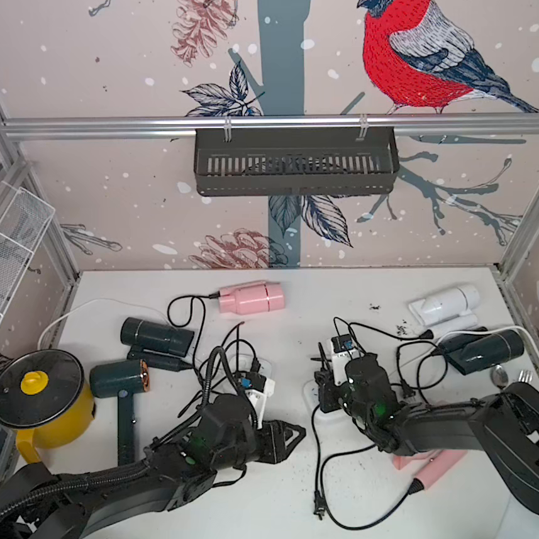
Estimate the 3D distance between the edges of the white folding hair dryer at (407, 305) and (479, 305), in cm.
17.2
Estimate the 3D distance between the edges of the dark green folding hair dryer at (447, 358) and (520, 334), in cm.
17.7
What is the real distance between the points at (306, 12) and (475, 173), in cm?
52.1
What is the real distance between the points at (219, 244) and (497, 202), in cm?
69.7
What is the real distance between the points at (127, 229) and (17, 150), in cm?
29.6
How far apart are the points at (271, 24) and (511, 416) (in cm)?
76.3
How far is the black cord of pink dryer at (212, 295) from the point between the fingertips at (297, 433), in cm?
45.7
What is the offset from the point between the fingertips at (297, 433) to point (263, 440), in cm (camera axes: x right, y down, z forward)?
-6.2, -1.2, -8.4
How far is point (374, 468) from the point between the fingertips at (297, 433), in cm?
18.6
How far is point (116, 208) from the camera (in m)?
1.12
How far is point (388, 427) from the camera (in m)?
0.71
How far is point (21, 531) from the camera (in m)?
0.48
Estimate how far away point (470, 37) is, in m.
0.85
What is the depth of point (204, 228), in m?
1.17
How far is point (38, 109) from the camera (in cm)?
93.1
